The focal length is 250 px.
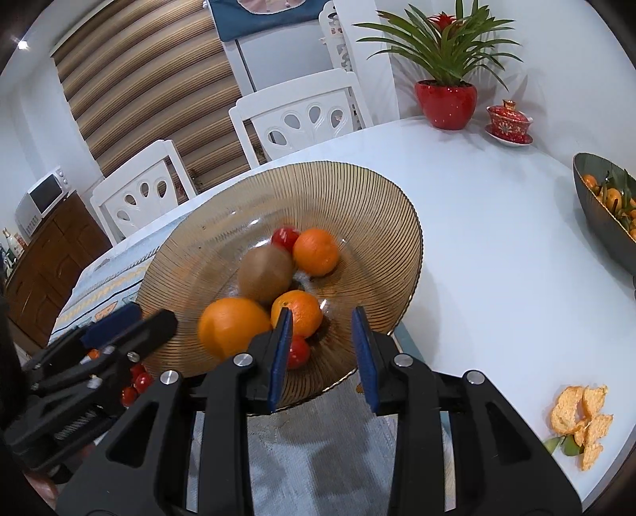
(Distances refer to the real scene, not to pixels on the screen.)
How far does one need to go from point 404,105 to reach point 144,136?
5.612 feet

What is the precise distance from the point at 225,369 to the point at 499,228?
0.317m

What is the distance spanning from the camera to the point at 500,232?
0.240 metres

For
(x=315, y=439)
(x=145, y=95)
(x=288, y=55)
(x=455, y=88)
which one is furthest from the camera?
(x=145, y=95)

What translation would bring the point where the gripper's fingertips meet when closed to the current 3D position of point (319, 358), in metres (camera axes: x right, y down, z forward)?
(0.000, 0.043, 0.047)

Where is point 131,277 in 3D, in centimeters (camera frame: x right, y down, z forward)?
(-33.6, 4.2, 34.9)

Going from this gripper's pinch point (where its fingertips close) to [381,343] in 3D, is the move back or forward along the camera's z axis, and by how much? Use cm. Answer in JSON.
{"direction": "back", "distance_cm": 3.8}

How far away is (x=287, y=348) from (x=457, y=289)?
18.7 centimetres

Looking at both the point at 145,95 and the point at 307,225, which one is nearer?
the point at 307,225

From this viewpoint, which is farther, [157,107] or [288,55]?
[157,107]

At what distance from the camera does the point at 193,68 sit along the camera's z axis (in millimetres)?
1129

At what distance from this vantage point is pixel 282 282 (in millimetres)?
213

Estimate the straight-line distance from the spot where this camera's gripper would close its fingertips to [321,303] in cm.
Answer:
9.5

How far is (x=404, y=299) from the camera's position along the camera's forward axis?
0.148m

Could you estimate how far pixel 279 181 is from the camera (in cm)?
29.1

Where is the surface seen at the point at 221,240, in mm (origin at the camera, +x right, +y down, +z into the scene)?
(-123, -18, 296)

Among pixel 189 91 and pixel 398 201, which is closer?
pixel 398 201

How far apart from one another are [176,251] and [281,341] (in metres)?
0.232

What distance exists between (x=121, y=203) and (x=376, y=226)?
798 mm

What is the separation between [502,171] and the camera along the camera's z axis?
0.321m

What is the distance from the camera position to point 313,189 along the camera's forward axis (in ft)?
0.913

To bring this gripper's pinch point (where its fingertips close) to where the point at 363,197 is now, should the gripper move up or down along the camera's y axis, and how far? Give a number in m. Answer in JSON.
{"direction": "up", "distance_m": 0.093}

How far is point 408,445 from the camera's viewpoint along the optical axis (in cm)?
4.4

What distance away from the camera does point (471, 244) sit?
241 millimetres

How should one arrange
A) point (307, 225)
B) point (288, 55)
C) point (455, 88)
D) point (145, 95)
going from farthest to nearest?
point (145, 95), point (288, 55), point (455, 88), point (307, 225)

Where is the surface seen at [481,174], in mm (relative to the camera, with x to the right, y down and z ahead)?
(271, -134, 327)

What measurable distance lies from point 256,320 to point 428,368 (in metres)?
0.136
